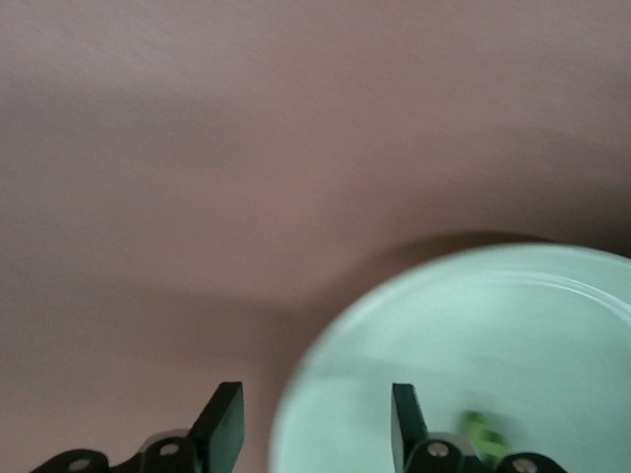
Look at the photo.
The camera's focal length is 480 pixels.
From where this photo was taken, how far away is the point at 159,297? [mm] Digits only.
Answer: 211
Which is nearest the camera out of the point at 557,48 and the point at 385,410?
Answer: point at 557,48
Looking at this photo, what's the depth of the point at 427,84? [mm] Digits only.
Answer: 180
If I'm looking through this camera, how far away is the point at 77,347? [mm] Digits only.
Answer: 221
